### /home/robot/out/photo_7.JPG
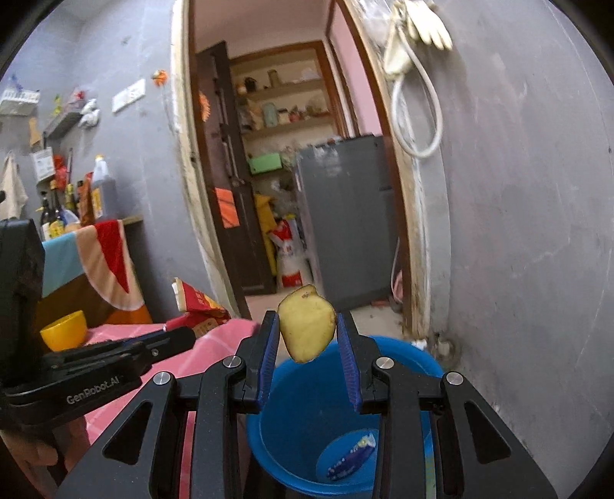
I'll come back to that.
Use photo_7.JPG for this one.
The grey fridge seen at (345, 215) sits 109 cm from the camera.
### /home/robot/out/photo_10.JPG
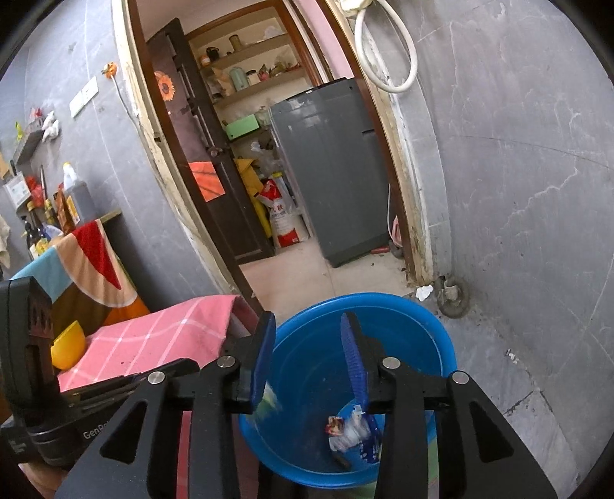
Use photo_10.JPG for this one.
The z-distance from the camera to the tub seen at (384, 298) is 32 cm.
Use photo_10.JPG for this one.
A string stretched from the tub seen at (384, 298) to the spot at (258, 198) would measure 142 cm.
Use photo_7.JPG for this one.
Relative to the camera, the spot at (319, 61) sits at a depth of 156 cm.
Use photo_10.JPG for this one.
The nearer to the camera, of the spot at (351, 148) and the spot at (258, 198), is the spot at (351, 148).
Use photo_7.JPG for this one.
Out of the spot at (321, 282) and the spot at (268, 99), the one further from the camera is the spot at (268, 99).
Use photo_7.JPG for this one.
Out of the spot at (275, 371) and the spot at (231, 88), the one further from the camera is the spot at (231, 88).
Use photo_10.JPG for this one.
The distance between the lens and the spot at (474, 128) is 40 cm.
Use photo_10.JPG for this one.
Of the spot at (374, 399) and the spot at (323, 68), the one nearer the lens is the spot at (374, 399).
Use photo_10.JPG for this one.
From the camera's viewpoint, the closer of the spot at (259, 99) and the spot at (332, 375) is the spot at (332, 375).
